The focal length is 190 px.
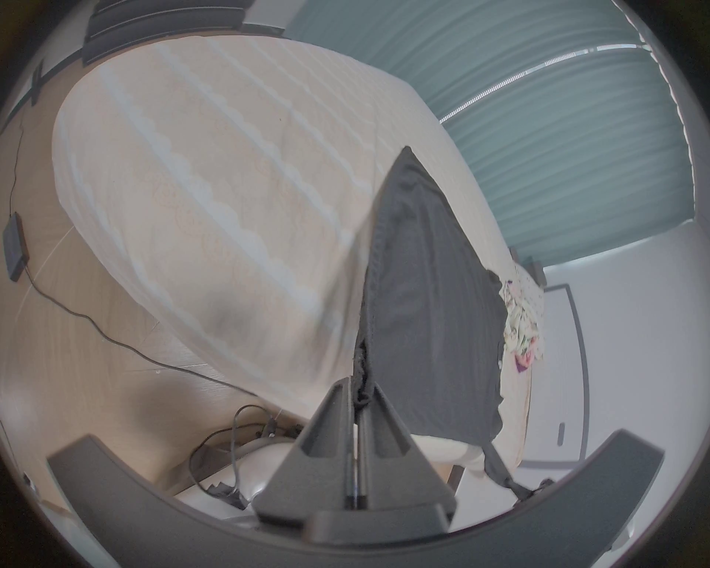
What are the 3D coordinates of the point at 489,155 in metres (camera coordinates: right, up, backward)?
(1.048, 1.007, -1.121)

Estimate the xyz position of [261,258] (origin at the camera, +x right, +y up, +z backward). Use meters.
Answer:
(-0.066, 0.019, -0.127)

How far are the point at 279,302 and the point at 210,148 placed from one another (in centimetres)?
13.6

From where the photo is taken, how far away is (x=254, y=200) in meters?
0.13

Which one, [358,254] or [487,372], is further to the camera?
[487,372]

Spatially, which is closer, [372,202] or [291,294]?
[291,294]

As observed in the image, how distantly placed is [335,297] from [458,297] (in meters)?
0.26

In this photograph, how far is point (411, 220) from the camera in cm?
26.0

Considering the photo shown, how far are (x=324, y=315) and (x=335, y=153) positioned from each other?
191mm

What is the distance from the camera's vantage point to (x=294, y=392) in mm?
136

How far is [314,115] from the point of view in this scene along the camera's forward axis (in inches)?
7.76

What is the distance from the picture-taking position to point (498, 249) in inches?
33.22

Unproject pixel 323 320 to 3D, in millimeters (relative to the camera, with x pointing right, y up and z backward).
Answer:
(-25, -29, -151)

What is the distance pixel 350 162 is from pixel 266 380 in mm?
252

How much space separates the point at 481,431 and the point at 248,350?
0.47m

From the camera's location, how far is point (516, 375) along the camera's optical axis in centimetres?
69.1

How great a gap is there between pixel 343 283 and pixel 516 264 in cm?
182.0

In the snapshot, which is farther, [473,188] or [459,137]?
[459,137]

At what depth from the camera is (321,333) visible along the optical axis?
14.9 centimetres

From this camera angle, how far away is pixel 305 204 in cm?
16.0

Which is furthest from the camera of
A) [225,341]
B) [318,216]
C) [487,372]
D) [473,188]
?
[473,188]

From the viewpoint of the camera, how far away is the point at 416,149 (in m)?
0.41

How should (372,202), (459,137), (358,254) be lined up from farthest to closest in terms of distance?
(459,137)
(372,202)
(358,254)
